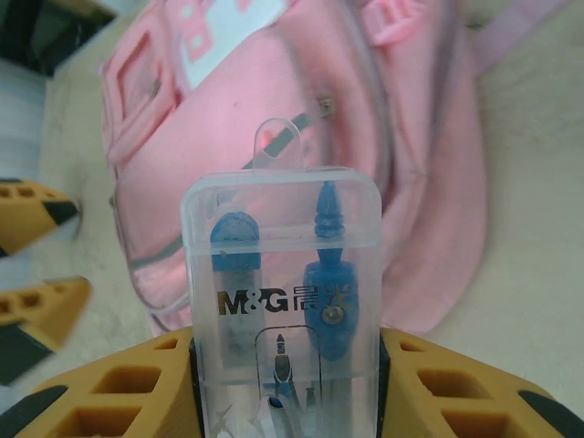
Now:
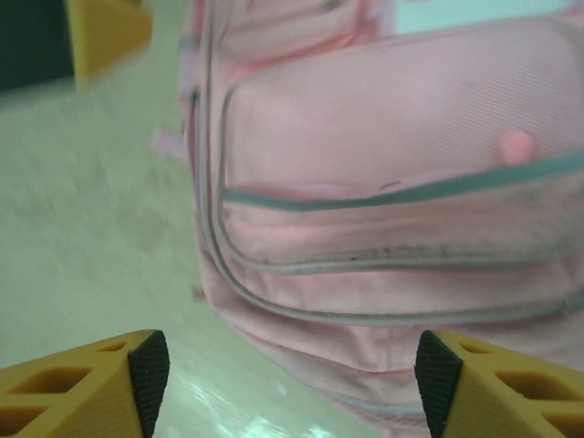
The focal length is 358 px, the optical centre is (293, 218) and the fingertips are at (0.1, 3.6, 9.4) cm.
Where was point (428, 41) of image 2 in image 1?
[210, 84]
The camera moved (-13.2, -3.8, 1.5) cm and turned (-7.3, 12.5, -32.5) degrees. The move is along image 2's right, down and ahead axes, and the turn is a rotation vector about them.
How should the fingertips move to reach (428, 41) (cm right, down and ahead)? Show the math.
Match in image 1: (210, 84)
Lens distortion: small
Corrected for the turn = (210, 84) rotated by (7.3, -12.5, 32.5) degrees = (230, -28)
Shift in x = 230 − 428 = -198 px
Pixels from centre = 230 − 293 = -63 px
Depth = (focal length × move right − pixels from centre × move ahead) ÷ shift = (358 × (-13.2) − (-63) × 1.5) ÷ (-198) = (-4725.6 − (-94.5)) ÷ (-198) = -4631.1 ÷ (-198) = 23.4 cm
Right of the camera ≈ 8.9 cm
Down from the camera ≈ -11.7 cm
Offset = (right, down, depth) − fingertips = (8.9, -11.7, 23.4) − (0.1, 3.6, 9.4) = (8.8, -15.3, 14.0) cm
Between the fingers? no
